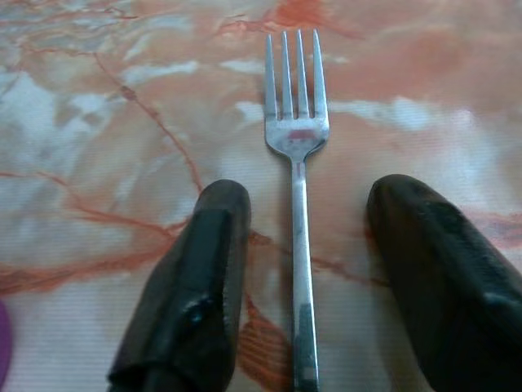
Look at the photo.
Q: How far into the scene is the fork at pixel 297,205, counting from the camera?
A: 4.1in.
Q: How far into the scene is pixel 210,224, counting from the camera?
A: 3.1in.
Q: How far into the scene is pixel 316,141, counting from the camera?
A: 4.7in.
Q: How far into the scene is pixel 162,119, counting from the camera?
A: 5.6in.
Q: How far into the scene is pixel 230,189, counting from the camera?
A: 4.0in.
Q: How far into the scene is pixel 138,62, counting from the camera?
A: 6.5in.
